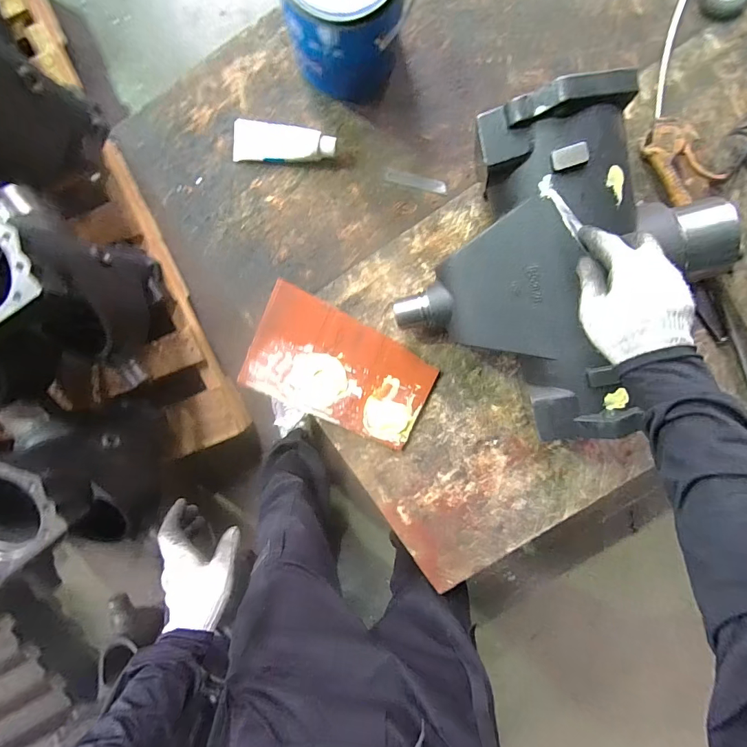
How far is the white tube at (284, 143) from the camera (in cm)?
57.6
